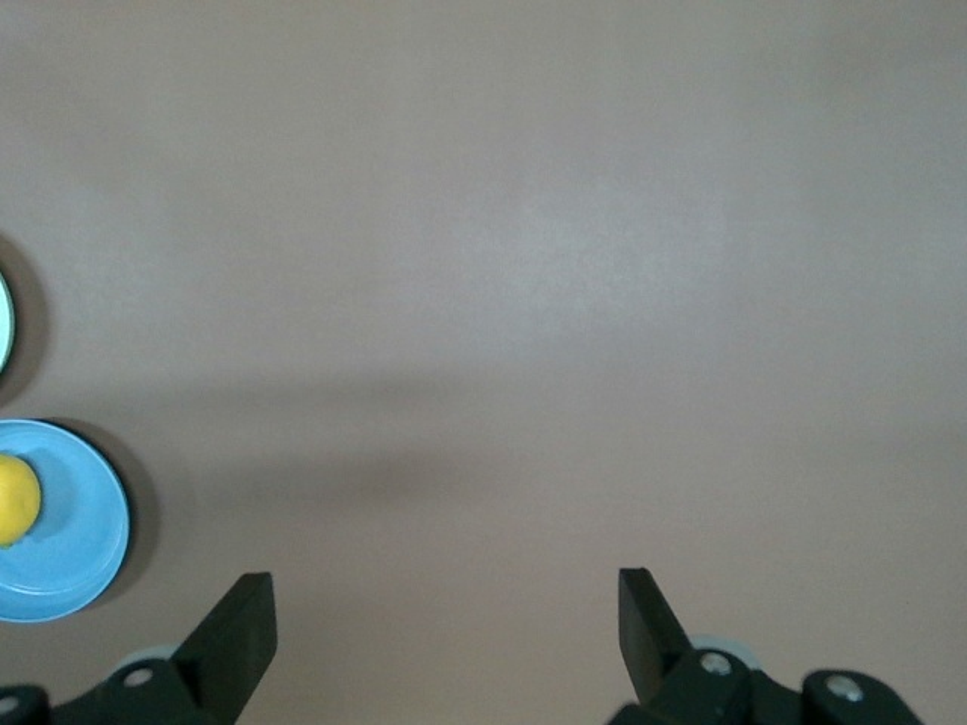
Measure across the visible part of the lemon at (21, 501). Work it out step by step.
Actual span ≈ 7.4 cm
Endpoints: (21, 459), (21, 538)
Span in pixels = 538 - 459 = 79 px
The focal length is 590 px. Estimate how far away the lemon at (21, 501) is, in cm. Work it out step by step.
Distance = focal length * actual span / span in pixels = 590 * 7.4 / 79 = 55.3 cm
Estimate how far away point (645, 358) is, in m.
0.573
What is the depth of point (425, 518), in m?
0.587
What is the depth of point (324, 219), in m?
0.558
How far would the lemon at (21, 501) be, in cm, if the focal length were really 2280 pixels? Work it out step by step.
Distance = focal length * actual span / span in pixels = 2280 * 7.4 / 79 = 213.6 cm
